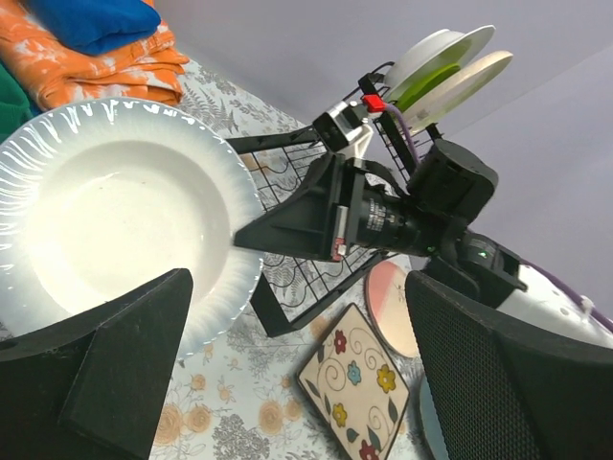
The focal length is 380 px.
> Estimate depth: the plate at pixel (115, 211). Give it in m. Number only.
0.296
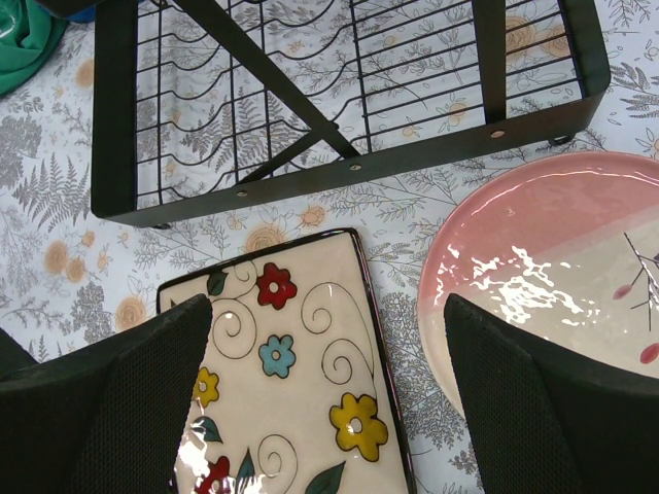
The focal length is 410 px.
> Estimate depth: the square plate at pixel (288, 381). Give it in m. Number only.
0.331
